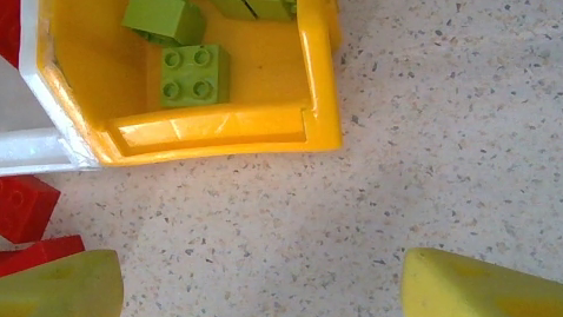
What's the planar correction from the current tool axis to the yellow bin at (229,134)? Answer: 1.3 centimeters left / 3.3 centimeters down
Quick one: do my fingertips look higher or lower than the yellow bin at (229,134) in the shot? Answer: lower
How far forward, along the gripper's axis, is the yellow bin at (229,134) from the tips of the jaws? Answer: 11.1 centimeters
